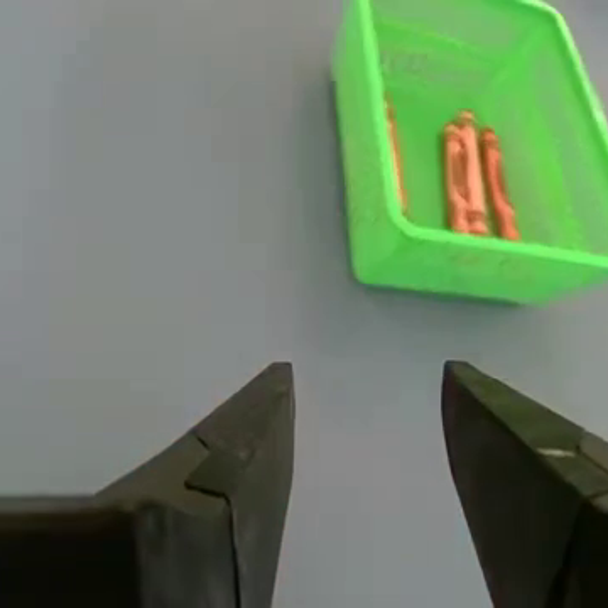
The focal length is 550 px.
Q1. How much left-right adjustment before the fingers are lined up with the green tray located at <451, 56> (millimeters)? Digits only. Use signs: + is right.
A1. 58

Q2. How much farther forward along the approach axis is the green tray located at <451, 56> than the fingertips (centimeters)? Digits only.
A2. 21.2

